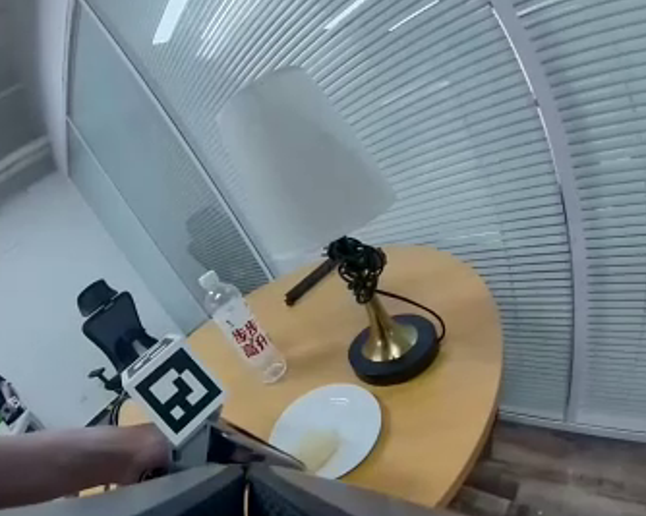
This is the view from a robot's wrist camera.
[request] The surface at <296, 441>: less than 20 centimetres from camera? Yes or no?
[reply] No.
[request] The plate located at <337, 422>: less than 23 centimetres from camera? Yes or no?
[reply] No.
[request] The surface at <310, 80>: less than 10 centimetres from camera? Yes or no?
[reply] No.
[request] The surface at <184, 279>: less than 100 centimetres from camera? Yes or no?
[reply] No.
